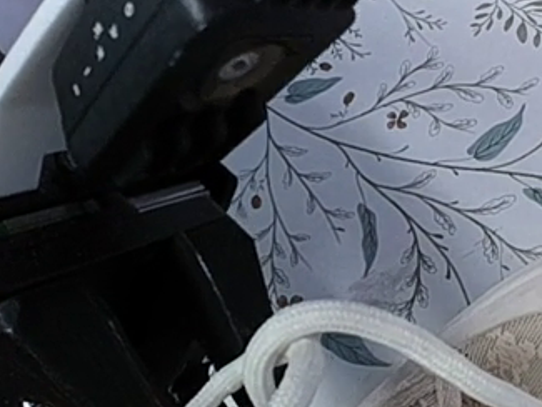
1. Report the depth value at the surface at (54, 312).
approx. 0.104 m
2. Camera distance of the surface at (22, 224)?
approx. 0.116 m
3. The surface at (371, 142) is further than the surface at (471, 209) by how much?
approx. 0.042 m
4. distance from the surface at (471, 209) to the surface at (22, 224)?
approx. 0.175 m
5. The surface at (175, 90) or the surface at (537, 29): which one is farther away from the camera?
the surface at (537, 29)
